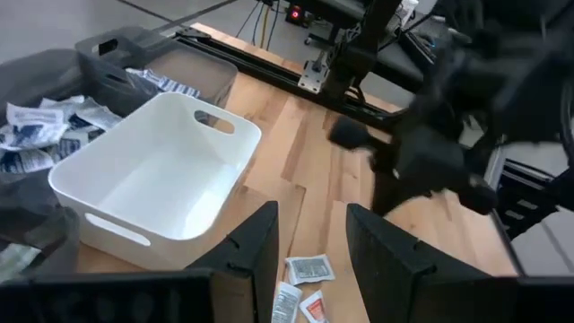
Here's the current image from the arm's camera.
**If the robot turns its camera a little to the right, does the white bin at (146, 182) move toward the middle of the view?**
no

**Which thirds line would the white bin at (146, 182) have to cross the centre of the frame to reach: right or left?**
right

